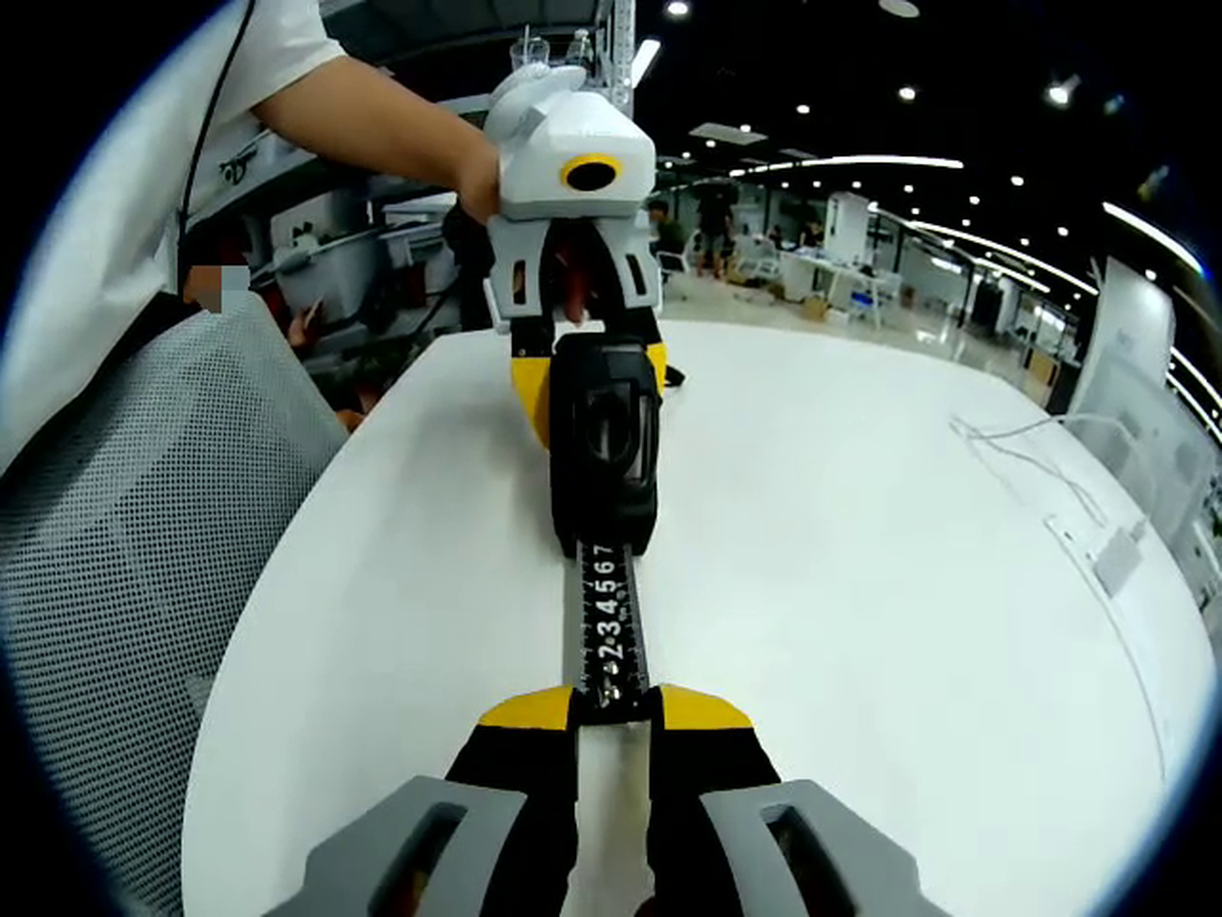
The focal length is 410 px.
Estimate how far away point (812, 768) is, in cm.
9.8
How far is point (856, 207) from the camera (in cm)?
359.6
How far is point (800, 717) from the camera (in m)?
0.11
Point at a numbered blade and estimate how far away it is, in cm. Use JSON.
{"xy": [613, 640], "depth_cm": 13.0}
